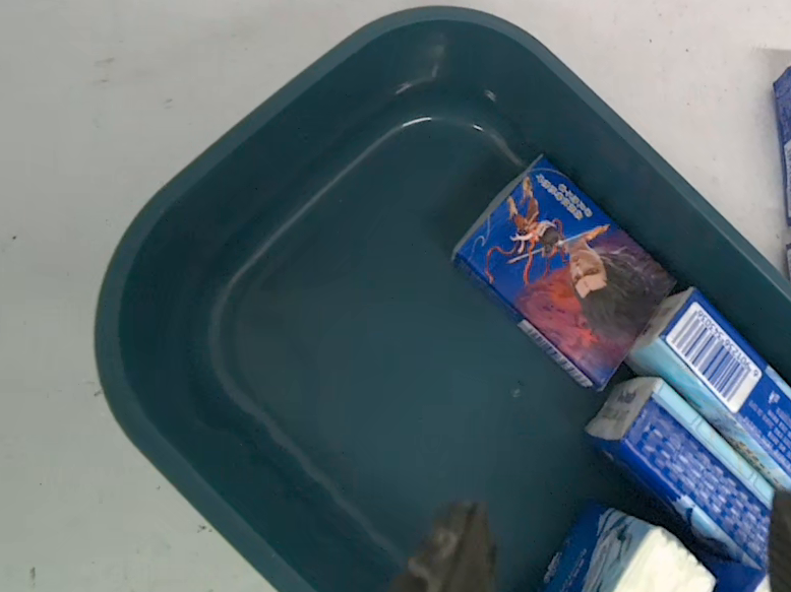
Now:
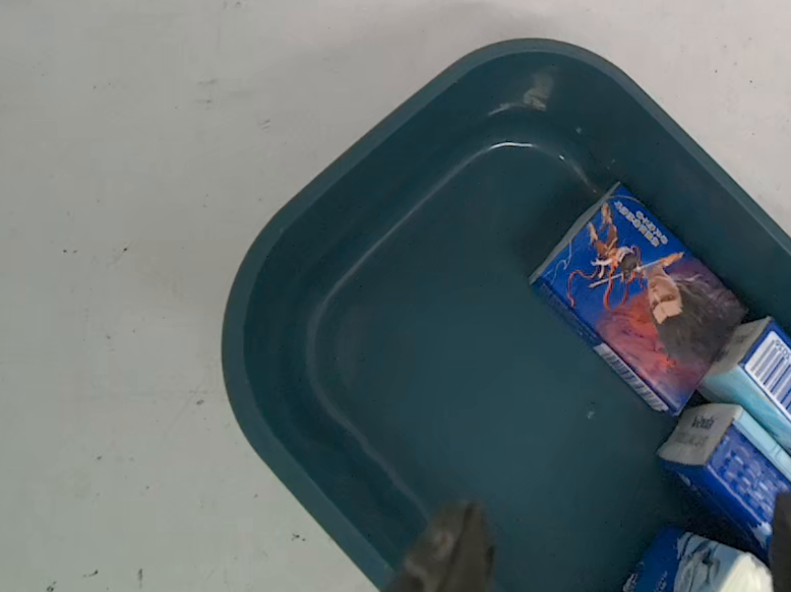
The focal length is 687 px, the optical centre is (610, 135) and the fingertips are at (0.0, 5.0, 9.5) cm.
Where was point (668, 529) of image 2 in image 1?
[592, 506]
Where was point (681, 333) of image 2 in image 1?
[605, 307]
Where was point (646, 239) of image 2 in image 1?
[568, 212]
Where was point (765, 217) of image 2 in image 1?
[688, 189]
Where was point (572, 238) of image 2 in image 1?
[491, 213]
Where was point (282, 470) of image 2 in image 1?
[164, 463]
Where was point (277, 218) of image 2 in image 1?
[153, 202]
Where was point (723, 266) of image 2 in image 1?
[649, 238]
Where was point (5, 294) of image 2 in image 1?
out of view
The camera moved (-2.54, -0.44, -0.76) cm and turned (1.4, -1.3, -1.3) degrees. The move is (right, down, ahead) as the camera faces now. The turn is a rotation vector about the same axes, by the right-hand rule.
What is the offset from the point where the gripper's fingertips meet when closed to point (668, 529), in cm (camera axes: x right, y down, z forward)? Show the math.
Match in image 1: (592, 506)
Lens distortion: small
Corrected for the turn = (592, 506) rotated by (-1.4, 1.3, 1.3) degrees = (599, 527)
Disparity in x = 599 - 668 = -69 px
Pixels from centre = 599 - 610 = -11 px
Depth = (focal length * move right - pixels from centre * move ahead) / disparity = (687 * (-2.54) - (-11) * (-0.76)) / (-69) = (-1744.98 - 8.36) / (-69) = -1753.34 / (-69) = 25.4 cm
Right of the camera: about 2.1 cm
Down from the camera: about 13.7 cm
Offset = (right, down, depth) - fingertips = (2.1, 13.7, 25.4) - (0.0, 5.0, 9.5) = (2.1, 8.7, 15.9) cm
Between the fingers? no
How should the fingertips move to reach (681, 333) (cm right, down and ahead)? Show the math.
Match in image 1: (605, 307)
Lens distortion: small
Corrected for the turn = (605, 307) rotated by (-1.4, 1.3, 1.3) degrees = (616, 325)
Disparity in x = 616 - 681 = -65 px
Pixels from centre = 616 - 610 = 6 px
Depth = (focal length * move right - pixels from centre * move ahead) / disparity = (687 * (-2.54) - 6 * (-0.76)) / (-65) = (-1744.98 - (-4.56)) / (-65) = -1740.42 / (-65) = 26.8 cm
Right of the camera: about 2.8 cm
Down from the camera: about 7.2 cm
Offset = (right, down, depth) - fingertips = (2.8, 7.2, 26.8) - (0.0, 5.0, 9.5) = (2.8, 2.2, 17.3) cm
Between the fingers? no
